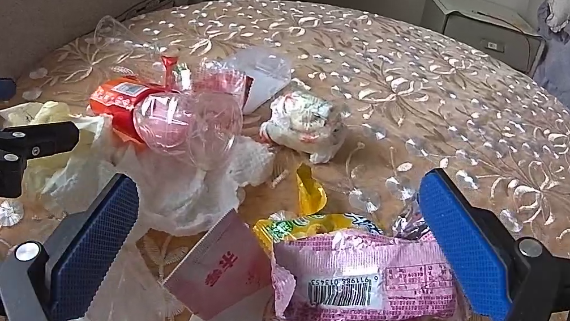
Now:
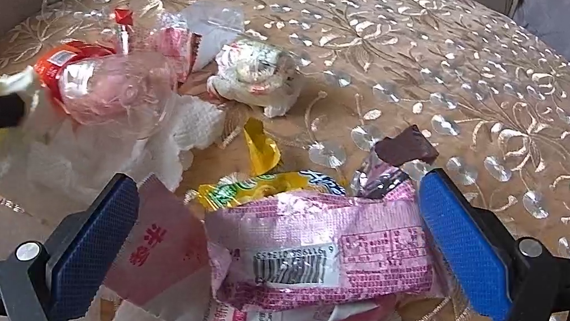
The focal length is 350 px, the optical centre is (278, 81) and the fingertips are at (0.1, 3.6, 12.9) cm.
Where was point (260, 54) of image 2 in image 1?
[313, 107]
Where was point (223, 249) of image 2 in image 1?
[288, 275]
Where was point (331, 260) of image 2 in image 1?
[376, 287]
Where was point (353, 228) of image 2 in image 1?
[395, 262]
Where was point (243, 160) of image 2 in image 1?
[291, 200]
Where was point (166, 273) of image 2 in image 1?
[231, 292]
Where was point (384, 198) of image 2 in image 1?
[420, 239]
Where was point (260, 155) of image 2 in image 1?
[309, 197]
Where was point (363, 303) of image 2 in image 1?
out of view
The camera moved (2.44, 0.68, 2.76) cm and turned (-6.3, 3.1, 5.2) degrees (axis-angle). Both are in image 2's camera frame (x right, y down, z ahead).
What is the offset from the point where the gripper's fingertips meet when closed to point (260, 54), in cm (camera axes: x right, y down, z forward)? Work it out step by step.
In image 1: (313, 107)
Lens distortion: small
With the camera's turn undone = (313, 107) rotated by (6.3, -3.1, -5.2) degrees = (294, 66)
Parallax in x = 294 - 260 = 34 px
Pixels from centre = 294 - 278 = 16 px
Depth = (focal length * move right - pixels from centre * move ahead) / parallax = (350 * 2.44 - 16 * 2.76) / 34 = (854 - 44.16) / 34 = 809.84 / 34 = 23.8 cm
Right of the camera = (x - centre x) * depth / focal length = (260 - 278) * 23.8 / 350 = -1.2 cm
Down from the camera = (y - centre y) * depth / focal length = (54 - 81) * 23.8 / 350 = -1.8 cm
Offset = (right, down, depth) - fingertips = (-1.2, -1.8, 23.8) - (0.1, 3.6, 12.9) = (-1.3, -5.4, 10.9) cm
Is that point where the fingertips would close? no
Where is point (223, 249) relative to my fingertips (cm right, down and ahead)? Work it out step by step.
In image 1: (288, 275)
Lens distortion: too large to triangulate
Depth by eye: about 12.0 cm
Right of the camera: about -2.1 cm
Down from the camera: about 6.4 cm
Offset = (right, down, depth) - fingertips = (-2.1, 6.4, 12.0) - (0.1, 3.6, 12.9) = (-2.2, 2.8, -0.9) cm
Is that point where the fingertips would close? no
